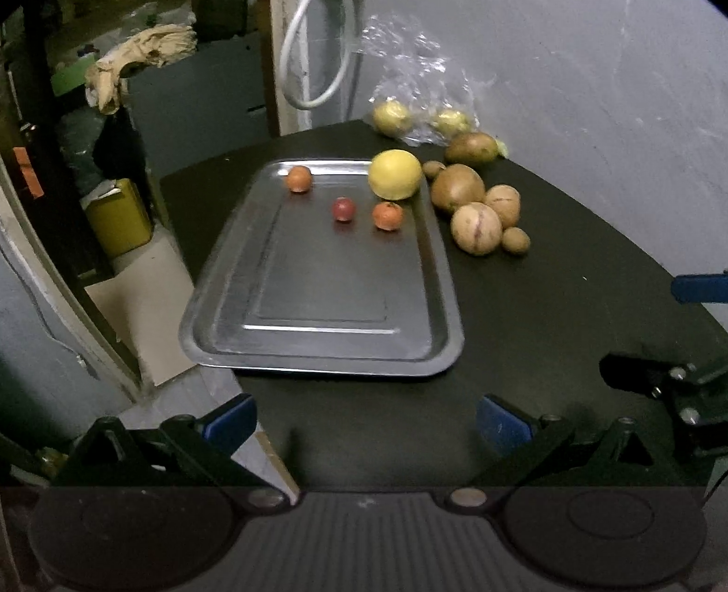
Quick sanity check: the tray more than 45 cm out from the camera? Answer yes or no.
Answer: No.
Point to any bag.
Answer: (x=423, y=107)
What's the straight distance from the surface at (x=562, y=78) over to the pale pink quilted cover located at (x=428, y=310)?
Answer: This photo doesn't show any pale pink quilted cover.
